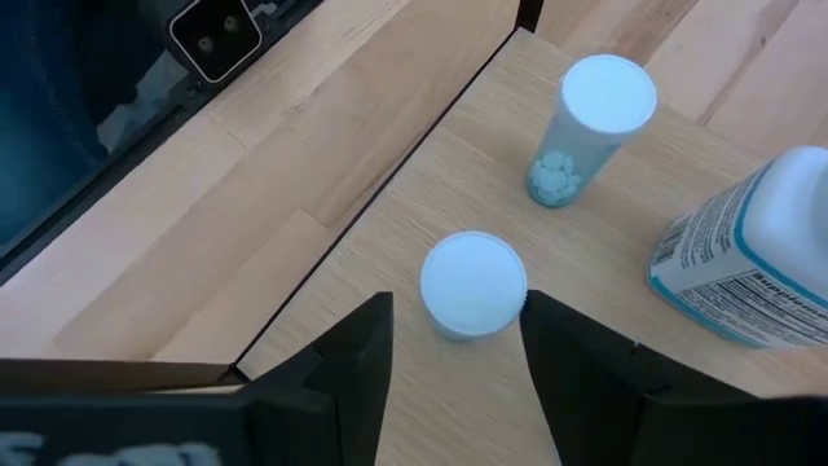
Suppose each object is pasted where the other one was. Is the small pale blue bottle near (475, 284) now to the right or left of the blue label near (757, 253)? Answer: right
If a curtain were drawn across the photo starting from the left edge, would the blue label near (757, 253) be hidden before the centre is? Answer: no
